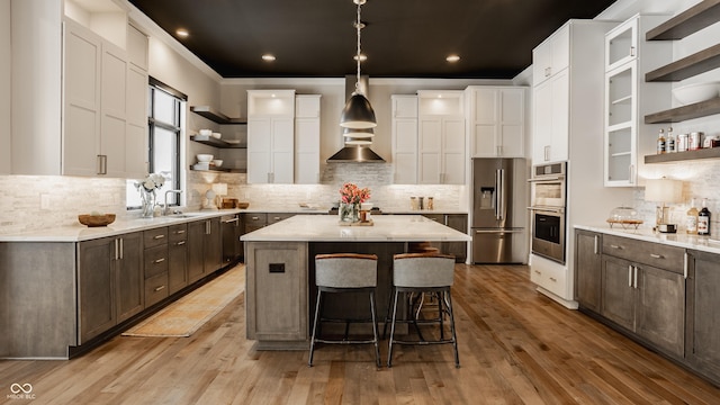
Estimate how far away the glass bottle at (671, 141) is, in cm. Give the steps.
Opposite edges: (671, 126), (670, 152)
Real size ≈ 22.3 cm
Size in pixels = √((671 − 670)² + (152 − 126)²) = 26 px
Focal length ≈ 450 px
Depth = focal length × real size / size in pixels = 450 × 22.3 / 26 = 386.0 cm
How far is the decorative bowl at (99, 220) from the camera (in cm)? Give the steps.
Opposite edges: (77, 219), (115, 219)
Real size ≈ 33.2 cm
Size in pixels = 115 − 77 = 38 px
Depth = focal length × real size / size in pixels = 450 × 33.2 / 38 = 393.2 cm
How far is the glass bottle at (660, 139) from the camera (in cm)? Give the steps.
Opposite edges: (661, 129), (661, 153)
Real size ≈ 21.4 cm
Size in pixels = 153 − 129 = 24 px
Depth = focal length × real size / size in pixels = 450 × 21.4 / 24 = 401.2 cm
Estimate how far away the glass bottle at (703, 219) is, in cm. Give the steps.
Opposite edges: (705, 198), (703, 235)
Real size ≈ 29.0 cm
Size in pixels = √((705 − 703)² + (235 − 198)²) = 37 px
Depth = focal length × real size / size in pixels = 450 × 29.0 / 37 = 352.7 cm
